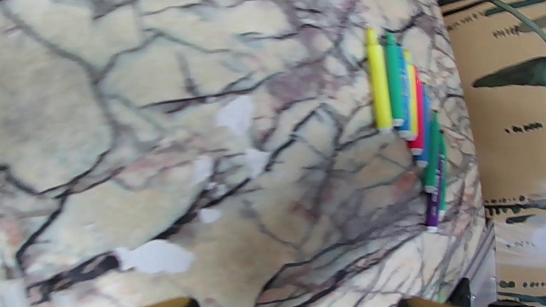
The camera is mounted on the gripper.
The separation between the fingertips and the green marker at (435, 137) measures 42 cm.
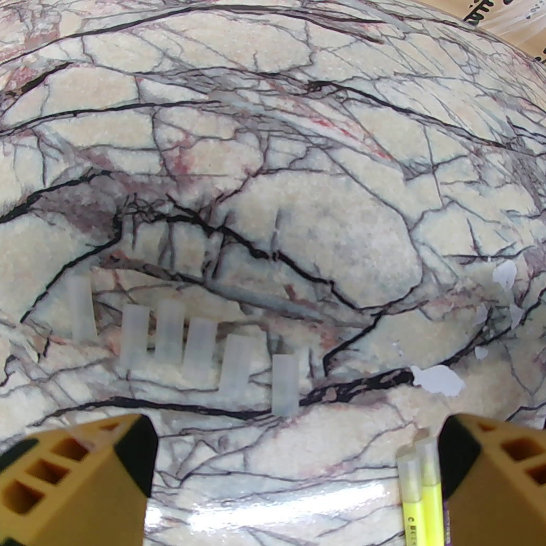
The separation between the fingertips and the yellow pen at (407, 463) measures 16 cm.
